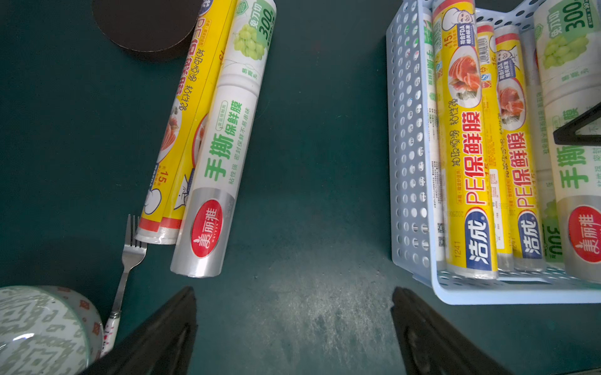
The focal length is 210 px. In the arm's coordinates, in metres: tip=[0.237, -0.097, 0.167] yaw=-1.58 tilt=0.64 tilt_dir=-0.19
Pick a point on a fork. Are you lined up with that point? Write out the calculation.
Fork: pixel (134, 247)
Spot straight below the gripper: (279, 250)
Gap right in the image ≈ -0.159 m
Gap up in the image ≈ 0.007 m
Image right, in the arm's axes = (cos(yaw), sin(yaw)) = (cos(-1.58), sin(-1.58)) = (-0.009, -1.000)
Image up, in the arm's axes = (-sin(yaw), cos(yaw)) = (1.000, -0.009)
Move = gap right × image right + gap up × image up = -0.159 × (-0.009, -1.000) + 0.007 × (1.000, -0.009) = (0.008, 0.159) m
Goal = tip + move = (0.237, -0.097) + (0.008, 0.159) = (0.245, 0.062) m
Distance to move = √(0.008² + 0.159²) = 0.159 m
Lined up (within 0.02 m)? 0.159 ≥ 0.02, so no
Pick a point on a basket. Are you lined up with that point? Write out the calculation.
Basket: pixel (414, 150)
Spot straight below the gripper: (279, 250)
Gap right in the image ≈ 0.143 m
Gap up in the image ≈ 0.102 m
Image right, in the arm's axes = (cos(yaw), sin(yaw)) = (cos(-1.58), sin(-1.58)) = (-0.009, -1.000)
Image up, in the arm's axes = (-sin(yaw), cos(yaw)) = (1.000, -0.009)
Move = gap right × image right + gap up × image up = 0.143 × (-0.009, -1.000) + 0.102 × (1.000, -0.009) = (0.101, -0.144) m
Goal = tip + move = (0.237, -0.097) + (0.101, -0.144) = (0.338, -0.241) m
Distance to move = √(0.101² + (-0.144)²) = 0.176 m
Lined up (within 0.02 m)? 0.176 ≥ 0.02, so no
